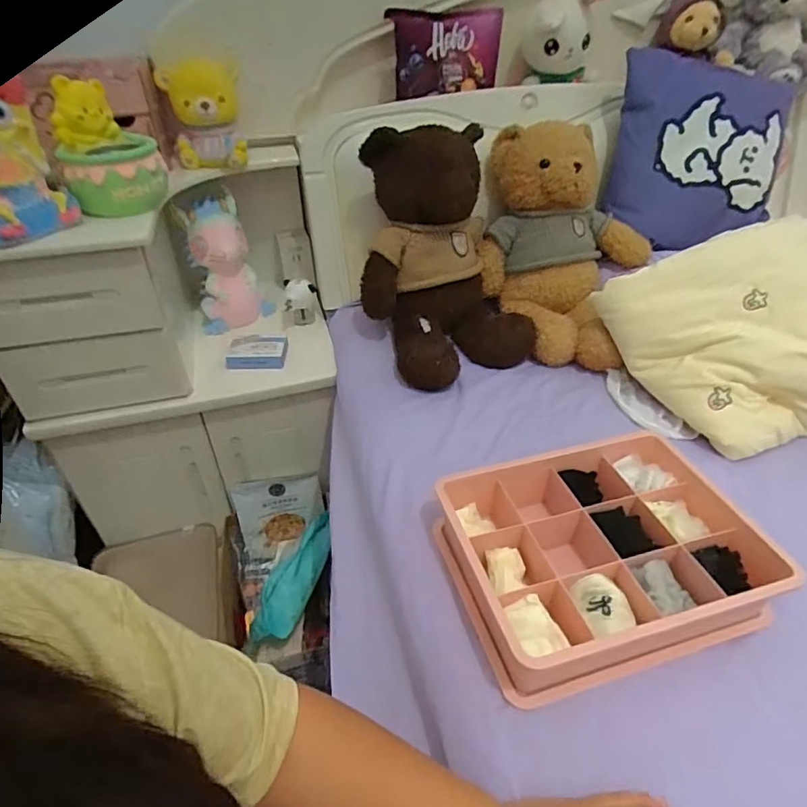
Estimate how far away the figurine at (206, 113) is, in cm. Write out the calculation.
Edges: (191, 58), (209, 168)
Real size: about 18.3 cm
Size in the image = sqrt((209 - 191)^2 + (168 - 58)^2) = 111 px
Focal length: about 530 px
Depth = focal length * real size / size in the image = 530 * 18.3 / 111 = 87.4 cm
